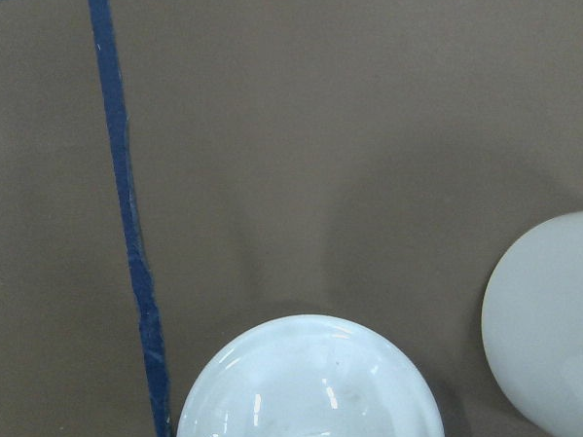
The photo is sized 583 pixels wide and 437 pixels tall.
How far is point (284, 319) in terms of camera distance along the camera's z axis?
0.185 meters

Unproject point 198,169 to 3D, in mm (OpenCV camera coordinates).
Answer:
(-42, -22, 204)

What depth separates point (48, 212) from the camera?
203mm

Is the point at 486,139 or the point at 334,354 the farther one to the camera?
the point at 486,139

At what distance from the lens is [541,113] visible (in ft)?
0.679

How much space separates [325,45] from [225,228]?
0.096 m

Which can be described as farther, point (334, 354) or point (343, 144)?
point (343, 144)

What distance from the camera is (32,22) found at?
211 mm

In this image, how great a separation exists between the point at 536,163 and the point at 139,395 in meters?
0.204

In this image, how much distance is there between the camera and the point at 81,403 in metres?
0.195

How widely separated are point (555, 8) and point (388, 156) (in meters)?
0.106

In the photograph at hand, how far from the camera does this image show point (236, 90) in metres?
0.208

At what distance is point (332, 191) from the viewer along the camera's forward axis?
0.668 ft

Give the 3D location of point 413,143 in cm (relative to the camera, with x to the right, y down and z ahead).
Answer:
(5.5, -3.4, 20.6)

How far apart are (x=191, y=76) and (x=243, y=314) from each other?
0.364 ft

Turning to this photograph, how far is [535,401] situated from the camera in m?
0.167

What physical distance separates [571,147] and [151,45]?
19.7 cm

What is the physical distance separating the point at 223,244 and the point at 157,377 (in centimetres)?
6.4

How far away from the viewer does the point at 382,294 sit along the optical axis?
199 mm

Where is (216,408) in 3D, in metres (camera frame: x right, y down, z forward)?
(-0.030, 0.077, 0.182)
